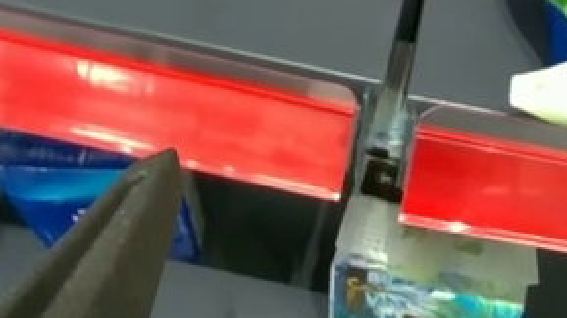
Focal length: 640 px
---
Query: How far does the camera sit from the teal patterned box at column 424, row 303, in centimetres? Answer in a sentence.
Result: The camera sees the teal patterned box at column 424, row 303 at a depth of 44.6 cm.
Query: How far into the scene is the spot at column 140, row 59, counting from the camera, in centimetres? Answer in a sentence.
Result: The spot at column 140, row 59 sits 25.2 cm from the camera.
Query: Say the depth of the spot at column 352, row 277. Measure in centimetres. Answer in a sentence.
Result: The spot at column 352, row 277 sits 44.5 cm from the camera.
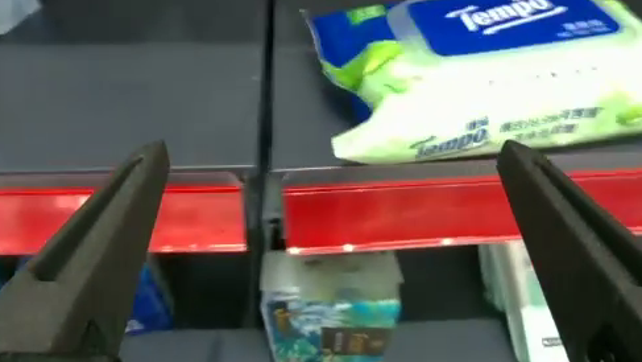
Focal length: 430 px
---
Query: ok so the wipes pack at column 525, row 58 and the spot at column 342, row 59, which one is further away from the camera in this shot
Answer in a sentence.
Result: For the wipes pack at column 525, row 58 versus the spot at column 342, row 59, the deeper object is the spot at column 342, row 59.
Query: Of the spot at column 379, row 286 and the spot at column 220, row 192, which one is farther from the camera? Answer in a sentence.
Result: Comparing how far the spot at column 220, row 192 and the spot at column 379, row 286 are from the camera, the farther is the spot at column 379, row 286.
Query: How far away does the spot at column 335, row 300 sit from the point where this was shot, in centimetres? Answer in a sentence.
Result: The depth of the spot at column 335, row 300 is 42.5 cm.
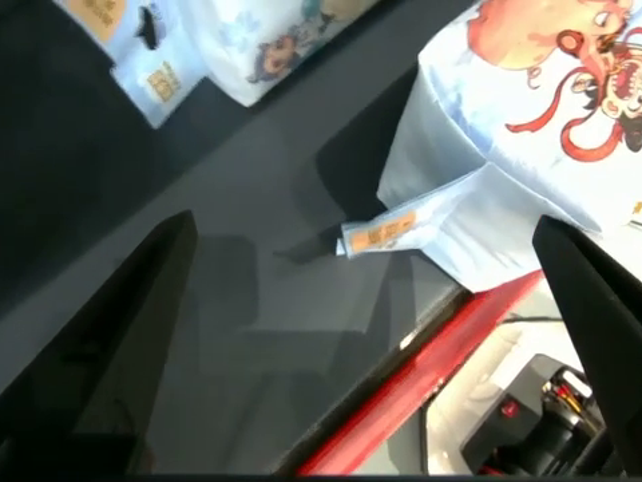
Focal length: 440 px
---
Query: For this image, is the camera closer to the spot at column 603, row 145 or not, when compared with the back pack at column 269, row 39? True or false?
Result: True
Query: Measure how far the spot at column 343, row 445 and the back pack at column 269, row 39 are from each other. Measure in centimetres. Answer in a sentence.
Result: The distance from the spot at column 343, row 445 to the back pack at column 269, row 39 is 19.2 cm.
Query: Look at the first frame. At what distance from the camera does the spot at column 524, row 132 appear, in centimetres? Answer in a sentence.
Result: Along the camera's viewing axis, the spot at column 524, row 132 is 22.9 cm out.
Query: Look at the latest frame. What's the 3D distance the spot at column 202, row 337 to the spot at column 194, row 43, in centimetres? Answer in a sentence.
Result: A straight line from the spot at column 202, row 337 to the spot at column 194, row 43 would be 14.7 cm long.
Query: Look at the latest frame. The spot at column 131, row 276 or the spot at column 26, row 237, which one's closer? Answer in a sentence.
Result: Between the spot at column 26, row 237 and the spot at column 131, row 276, the lens is nearest to the spot at column 131, row 276.
